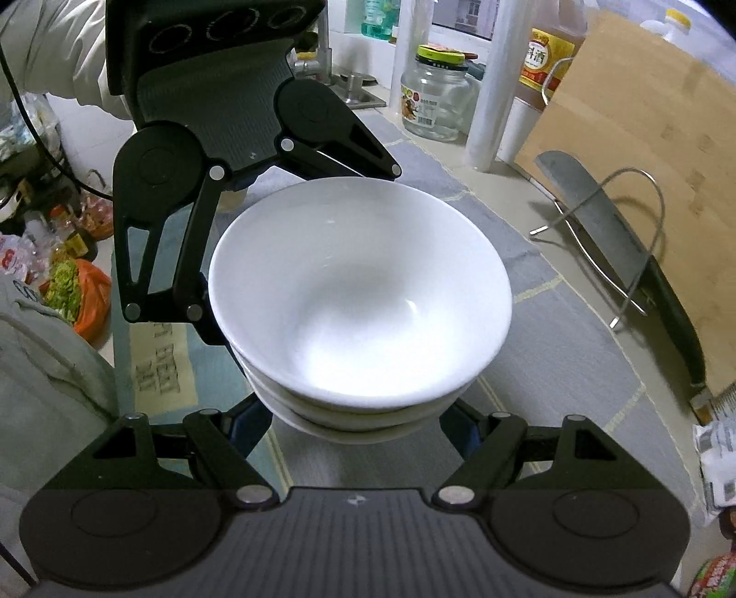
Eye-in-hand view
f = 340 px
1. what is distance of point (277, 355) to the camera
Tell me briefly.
The z-distance from the camera to point (277, 355) is 126 mm.
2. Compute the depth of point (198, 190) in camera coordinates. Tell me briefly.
From the lens, point (198, 190) is about 128 mm away.
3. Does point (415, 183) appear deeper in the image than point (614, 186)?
yes
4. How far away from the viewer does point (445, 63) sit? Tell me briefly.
Looking through the camera, point (445, 63) is about 387 mm away.
